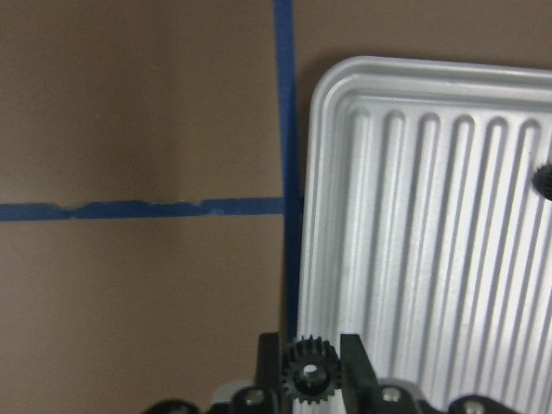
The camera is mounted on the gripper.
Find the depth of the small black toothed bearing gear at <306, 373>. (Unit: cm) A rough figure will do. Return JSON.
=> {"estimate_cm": 15}
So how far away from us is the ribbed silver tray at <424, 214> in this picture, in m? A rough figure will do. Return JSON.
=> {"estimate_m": 0.26}
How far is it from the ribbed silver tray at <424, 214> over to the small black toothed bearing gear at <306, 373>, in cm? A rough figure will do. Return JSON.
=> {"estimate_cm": 15}
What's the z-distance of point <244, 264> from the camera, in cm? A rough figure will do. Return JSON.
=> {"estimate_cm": 27}
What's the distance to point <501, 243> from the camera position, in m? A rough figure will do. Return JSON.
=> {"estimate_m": 0.27}
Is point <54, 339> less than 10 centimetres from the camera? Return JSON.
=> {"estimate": false}
